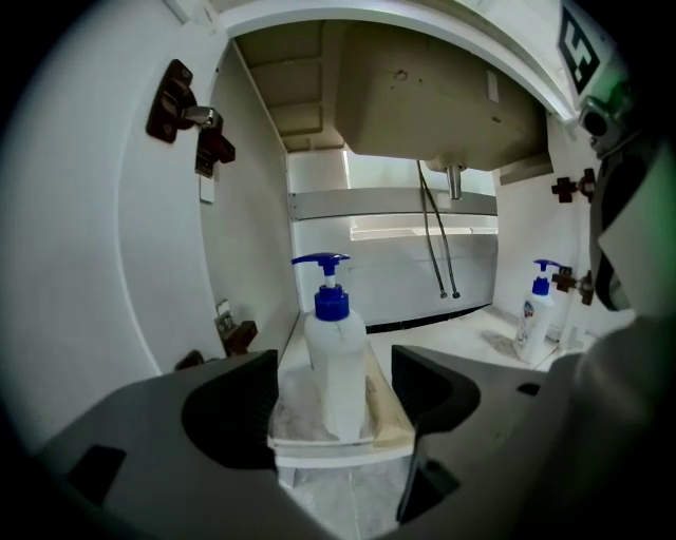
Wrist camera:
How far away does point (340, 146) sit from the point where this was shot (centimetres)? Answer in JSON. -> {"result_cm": 44.3}
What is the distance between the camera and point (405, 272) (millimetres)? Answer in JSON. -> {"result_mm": 551}
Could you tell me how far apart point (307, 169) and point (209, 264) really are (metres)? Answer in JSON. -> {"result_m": 0.473}
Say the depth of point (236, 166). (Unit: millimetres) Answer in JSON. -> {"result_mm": 161}
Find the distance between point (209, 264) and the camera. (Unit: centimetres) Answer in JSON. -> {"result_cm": 11.9}
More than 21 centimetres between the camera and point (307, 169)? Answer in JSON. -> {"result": true}
